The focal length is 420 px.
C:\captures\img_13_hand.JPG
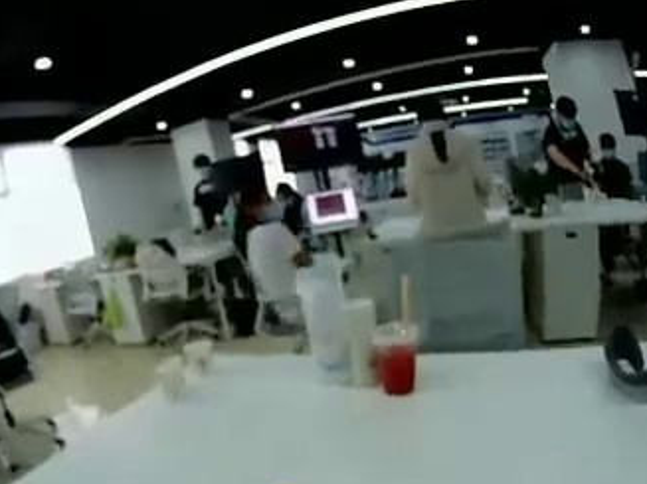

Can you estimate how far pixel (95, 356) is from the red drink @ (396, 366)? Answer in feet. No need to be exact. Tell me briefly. Around 12 feet, point to point.
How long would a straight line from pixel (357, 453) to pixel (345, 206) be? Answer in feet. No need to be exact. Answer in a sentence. I get 8 feet.
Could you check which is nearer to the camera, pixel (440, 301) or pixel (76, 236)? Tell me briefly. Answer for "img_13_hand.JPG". Pixel (440, 301).
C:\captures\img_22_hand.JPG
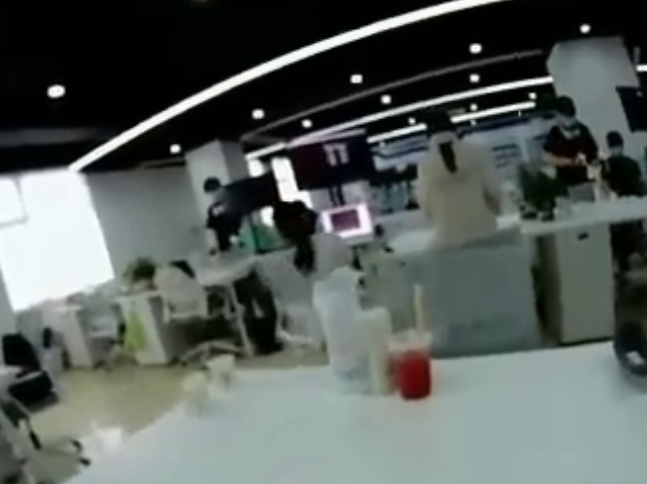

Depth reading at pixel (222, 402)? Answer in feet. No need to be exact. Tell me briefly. About 3 feet.
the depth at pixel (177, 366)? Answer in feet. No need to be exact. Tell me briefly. 12 feet or so.
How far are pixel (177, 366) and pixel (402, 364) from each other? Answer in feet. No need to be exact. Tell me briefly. approx 11 feet
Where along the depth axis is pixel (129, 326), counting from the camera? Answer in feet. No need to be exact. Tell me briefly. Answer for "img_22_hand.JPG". Depth: 12 feet.
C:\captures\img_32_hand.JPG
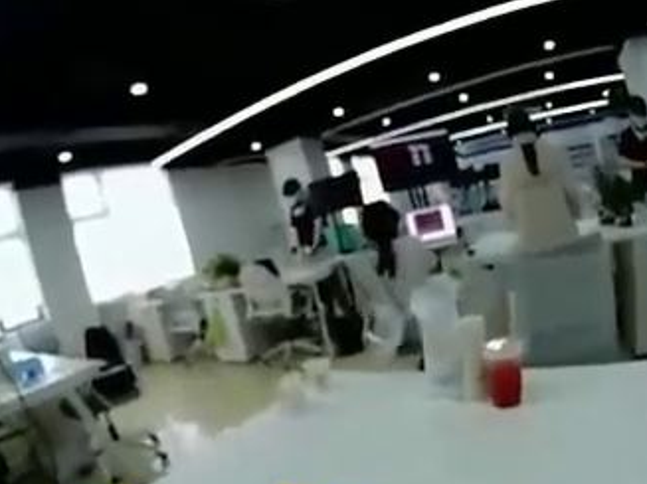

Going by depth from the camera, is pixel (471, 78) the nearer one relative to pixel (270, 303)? No
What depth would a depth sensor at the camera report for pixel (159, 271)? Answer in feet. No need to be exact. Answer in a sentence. Its depth is about 18 feet.
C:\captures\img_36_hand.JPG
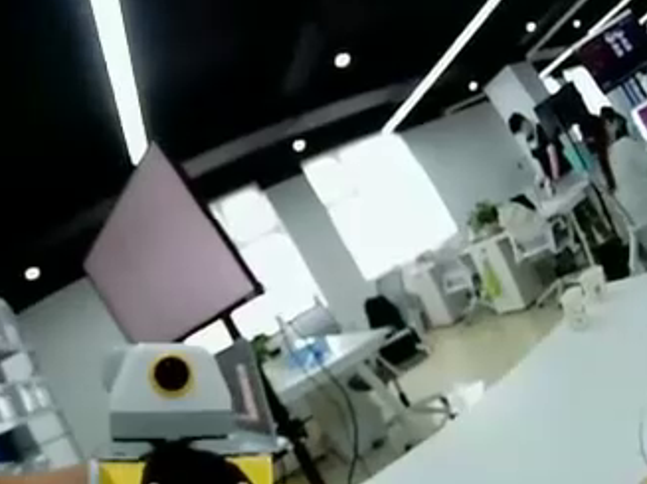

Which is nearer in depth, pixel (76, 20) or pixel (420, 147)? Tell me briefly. Going with pixel (76, 20).
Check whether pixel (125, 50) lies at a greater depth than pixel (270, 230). No
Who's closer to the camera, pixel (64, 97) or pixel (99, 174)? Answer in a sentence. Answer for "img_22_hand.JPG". The closer one is pixel (64, 97).
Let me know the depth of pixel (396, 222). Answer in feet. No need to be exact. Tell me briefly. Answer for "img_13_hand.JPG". 11 feet, roughly.
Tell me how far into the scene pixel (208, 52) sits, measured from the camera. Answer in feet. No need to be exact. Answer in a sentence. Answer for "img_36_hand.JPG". It's roughly 10 feet from the lens.
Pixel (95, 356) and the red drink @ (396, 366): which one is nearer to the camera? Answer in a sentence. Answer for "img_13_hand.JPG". Pretty sure it's the red drink @ (396, 366).
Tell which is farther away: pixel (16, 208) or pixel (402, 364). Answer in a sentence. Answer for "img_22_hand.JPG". That's pixel (16, 208).
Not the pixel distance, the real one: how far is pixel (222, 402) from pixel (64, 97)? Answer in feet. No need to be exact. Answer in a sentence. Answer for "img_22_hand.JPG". I'd say 13 feet.
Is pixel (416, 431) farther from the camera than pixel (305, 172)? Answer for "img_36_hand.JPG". No
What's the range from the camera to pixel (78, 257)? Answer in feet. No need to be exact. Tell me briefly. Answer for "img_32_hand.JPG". Somewhere near 15 feet.
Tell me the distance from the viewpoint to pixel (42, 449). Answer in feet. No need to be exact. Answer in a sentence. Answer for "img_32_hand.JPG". It's roughly 7 feet from the lens.
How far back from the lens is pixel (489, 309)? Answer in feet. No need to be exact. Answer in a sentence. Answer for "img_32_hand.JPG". The depth is 8 feet.
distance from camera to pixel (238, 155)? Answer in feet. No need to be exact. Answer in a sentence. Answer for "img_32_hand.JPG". I'd say 22 feet.
